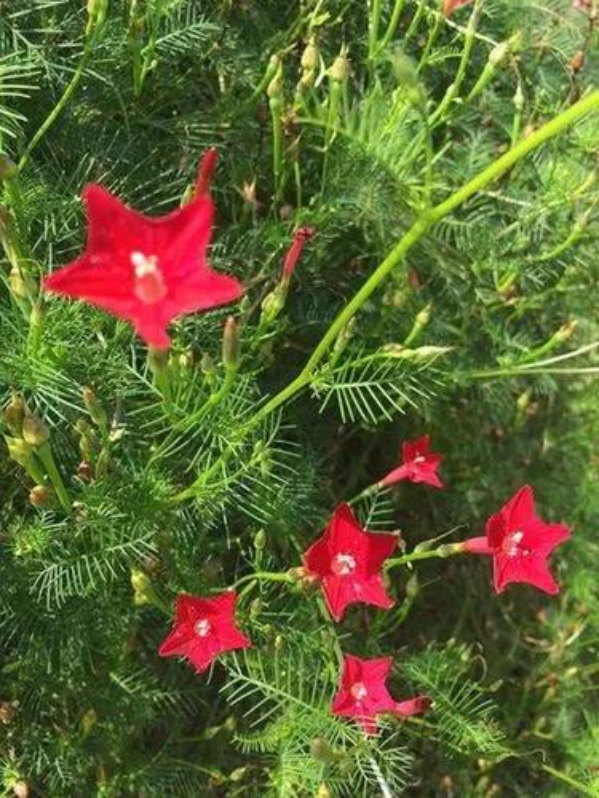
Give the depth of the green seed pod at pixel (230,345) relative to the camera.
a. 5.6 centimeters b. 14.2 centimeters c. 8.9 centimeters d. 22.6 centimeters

d.

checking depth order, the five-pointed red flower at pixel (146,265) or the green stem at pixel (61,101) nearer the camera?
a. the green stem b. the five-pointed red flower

b.

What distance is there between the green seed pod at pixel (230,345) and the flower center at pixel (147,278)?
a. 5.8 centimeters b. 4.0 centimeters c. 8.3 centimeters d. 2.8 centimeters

d.

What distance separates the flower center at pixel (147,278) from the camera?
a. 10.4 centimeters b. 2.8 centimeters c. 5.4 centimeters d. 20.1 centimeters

d.

